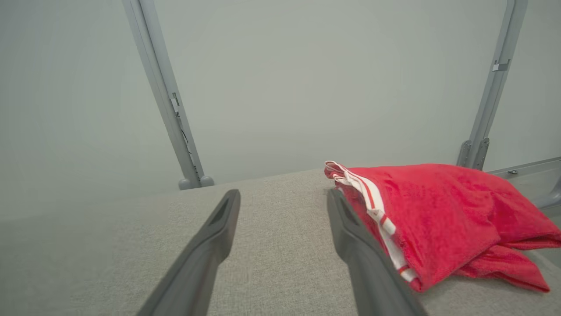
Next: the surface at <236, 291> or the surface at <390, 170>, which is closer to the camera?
That would be the surface at <236, 291>.
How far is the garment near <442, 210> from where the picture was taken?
I'd say 8 inches.
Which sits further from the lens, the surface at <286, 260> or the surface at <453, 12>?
Farther: the surface at <453, 12>
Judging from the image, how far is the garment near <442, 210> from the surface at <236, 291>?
Roughly 8 inches in a straight line.
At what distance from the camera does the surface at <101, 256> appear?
Looks like 10 inches.
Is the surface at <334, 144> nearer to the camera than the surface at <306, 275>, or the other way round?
The nearer one is the surface at <306, 275>.
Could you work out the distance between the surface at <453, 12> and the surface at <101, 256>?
approx 38 inches
